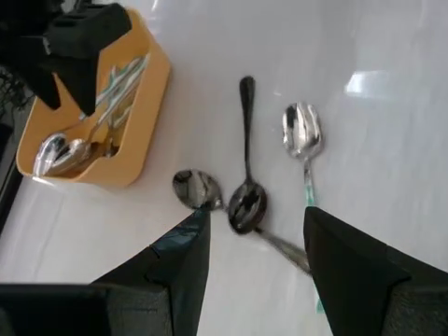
### Does reaching the silver spoon at (195, 188) mean moving the hand left or right? Reply in plain English.
Left, judging by the image.

### Tell me the sideways offset of the teal-handled spoon at (302, 140) relative to the end effector. Reply in plain English.
Close to 6.0 cm right.

### In a straight line, how far is the black spoon at (246, 148) from the fingertips? Reply in plain English.
Around 20.3 cm, I'd say.

